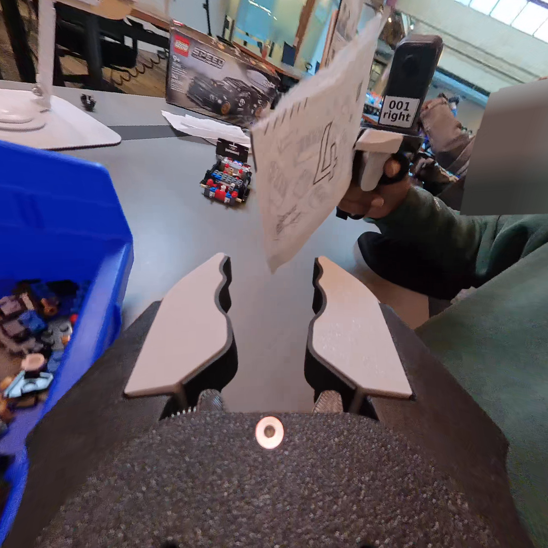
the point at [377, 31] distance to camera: 13.3 centimeters
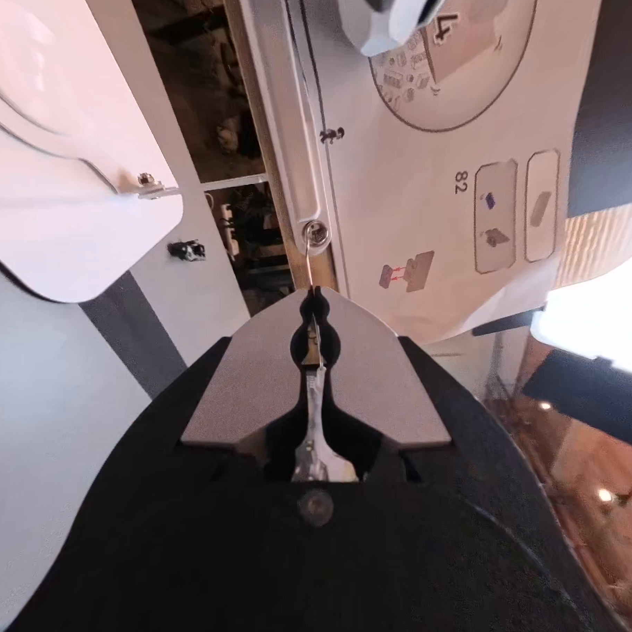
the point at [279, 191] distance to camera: 11.7 centimeters
